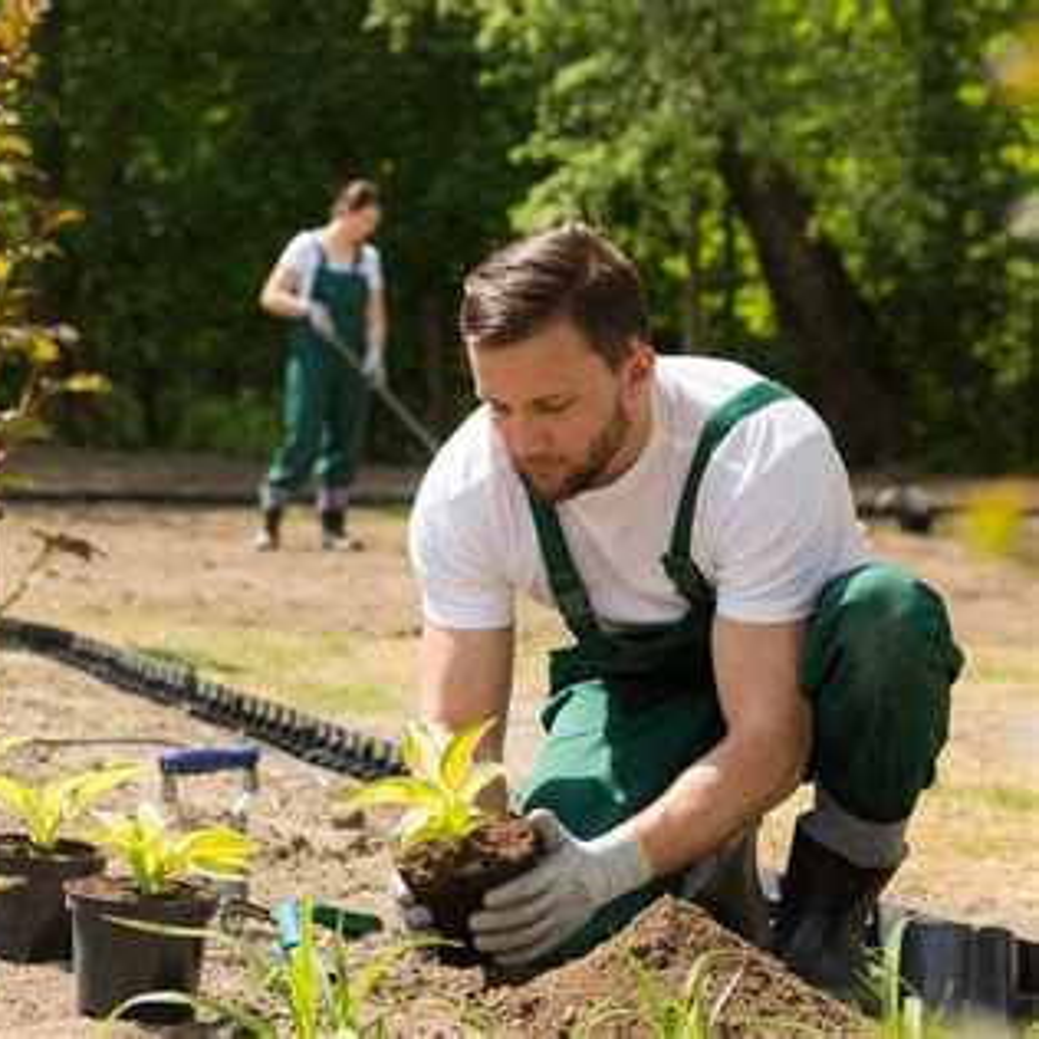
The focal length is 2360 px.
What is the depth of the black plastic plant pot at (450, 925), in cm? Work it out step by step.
Opposite edges: (456, 892), (456, 966)
Real span: about 10.1 cm
Span in pixels = 966 - 892 = 74 px
Distance from the camera = focal length * real span / span in pixels = 2360 * 10.1 / 74 = 322.1 cm
